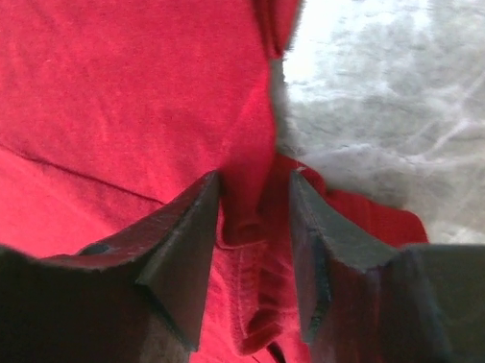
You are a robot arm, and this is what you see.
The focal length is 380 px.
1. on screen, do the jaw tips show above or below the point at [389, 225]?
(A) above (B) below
(A) above
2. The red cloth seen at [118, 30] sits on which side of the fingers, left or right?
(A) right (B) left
(B) left
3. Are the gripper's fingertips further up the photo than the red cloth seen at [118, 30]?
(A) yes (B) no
(B) no
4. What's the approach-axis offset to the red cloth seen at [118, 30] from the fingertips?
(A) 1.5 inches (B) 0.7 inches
(A) 1.5 inches
